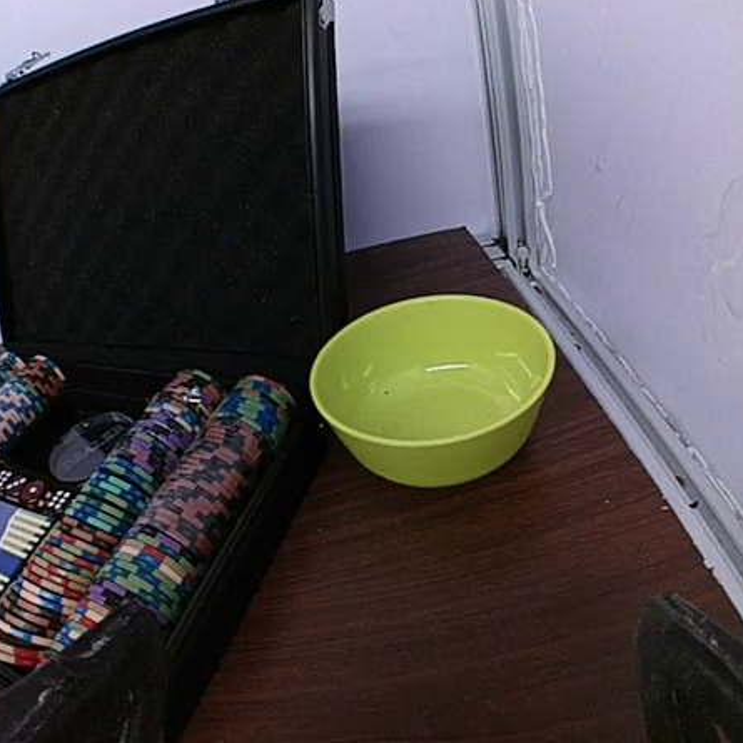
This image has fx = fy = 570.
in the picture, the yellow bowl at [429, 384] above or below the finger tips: Above
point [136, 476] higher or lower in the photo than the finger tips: Higher
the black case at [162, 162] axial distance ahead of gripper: 25.6 cm
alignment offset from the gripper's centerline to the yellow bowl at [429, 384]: Right 1.9 cm, then down 5.6 cm
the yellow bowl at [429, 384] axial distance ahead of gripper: 20.5 cm
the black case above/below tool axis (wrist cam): Up 6.1 cm
